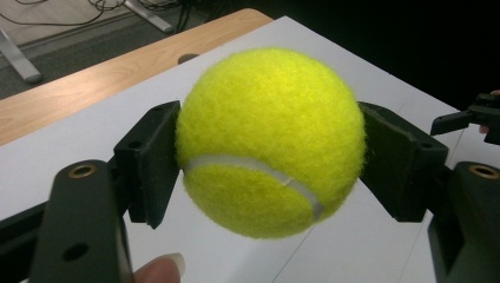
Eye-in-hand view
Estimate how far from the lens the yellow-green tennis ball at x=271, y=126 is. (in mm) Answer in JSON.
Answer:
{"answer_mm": 60}
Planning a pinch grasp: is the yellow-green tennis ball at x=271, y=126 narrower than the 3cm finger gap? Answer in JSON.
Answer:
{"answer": false}
